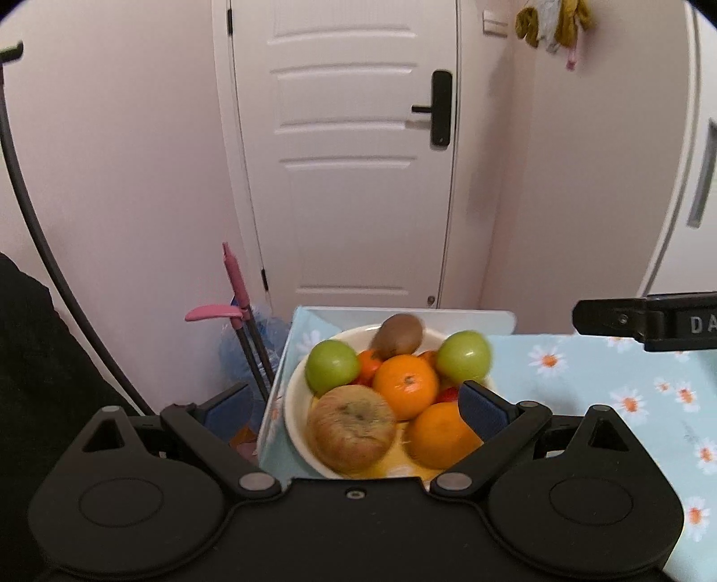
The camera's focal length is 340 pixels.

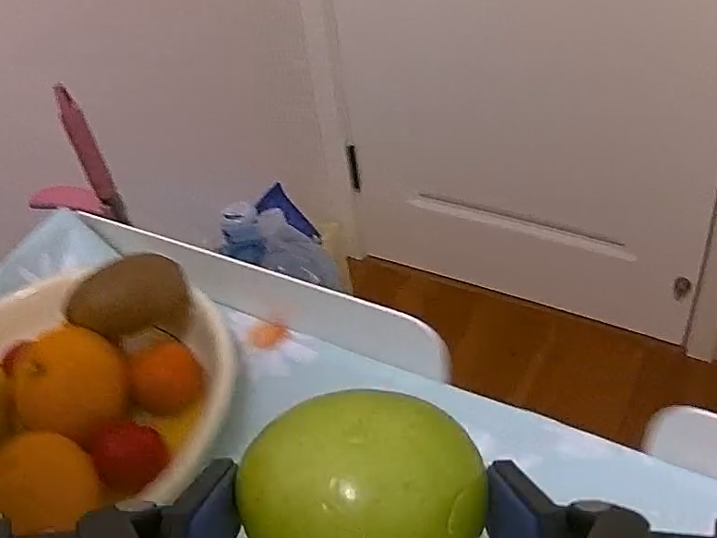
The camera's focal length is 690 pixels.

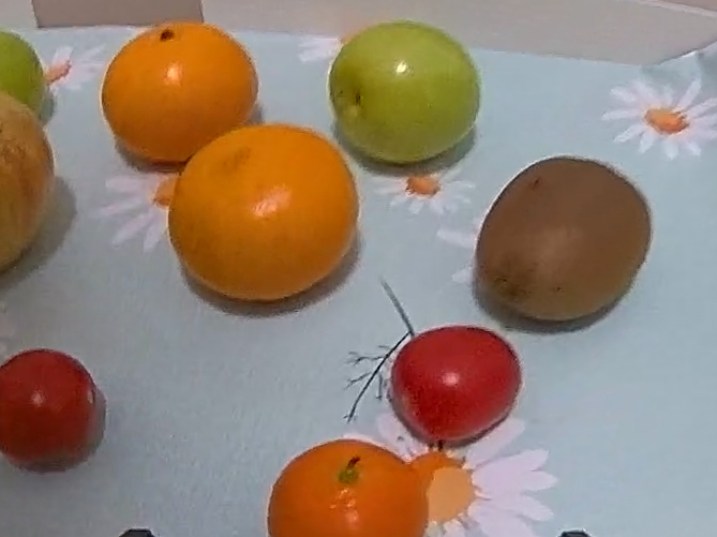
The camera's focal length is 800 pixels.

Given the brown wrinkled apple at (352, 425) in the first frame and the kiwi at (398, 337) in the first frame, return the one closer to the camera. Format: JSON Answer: {"estimate": "brown wrinkled apple"}
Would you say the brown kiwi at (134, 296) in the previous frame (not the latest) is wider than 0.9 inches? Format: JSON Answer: {"estimate": true}
